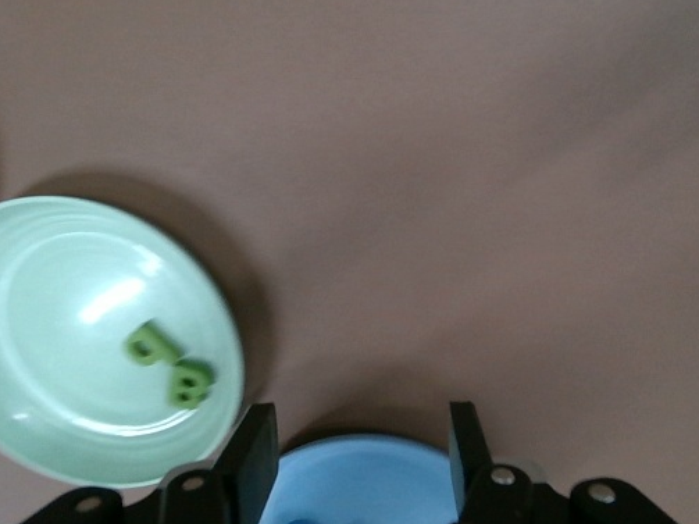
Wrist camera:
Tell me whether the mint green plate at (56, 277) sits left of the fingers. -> yes
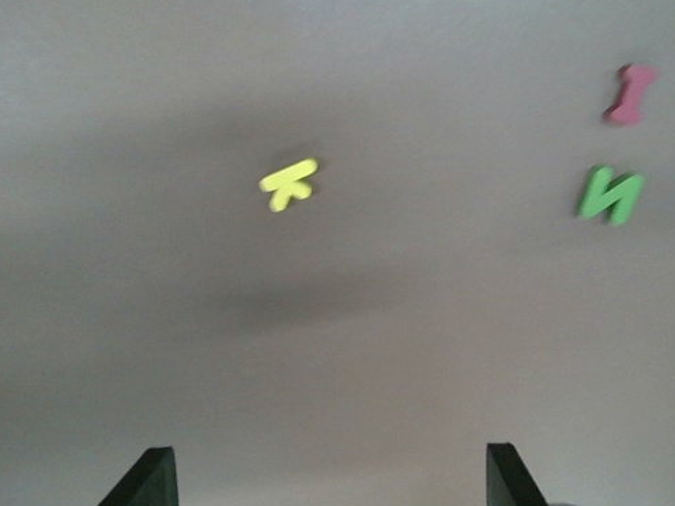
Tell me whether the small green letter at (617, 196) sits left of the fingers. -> no
